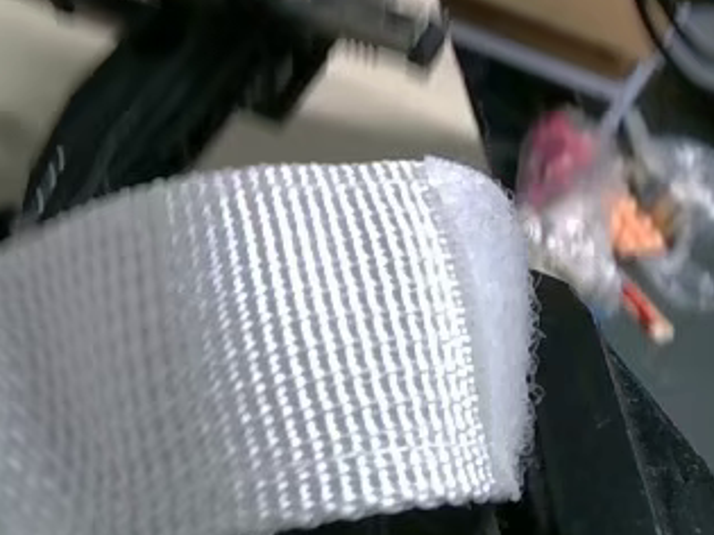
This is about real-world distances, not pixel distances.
d(the spot at pixel (64, 438), the spot at pixel (477, 200))	0.033 meters
the spot at pixel (112, 116) depth	0.191 meters
estimated depth of the spot at pixel (289, 257)	0.058 meters
3D distance between the spot at pixel (404, 125) and the spot at pixel (198, 248)	0.316 meters
the spot at pixel (404, 125) vs the spot at pixel (198, 248) depth delta	0.309 meters
the spot at pixel (307, 205) depth value	0.060 meters
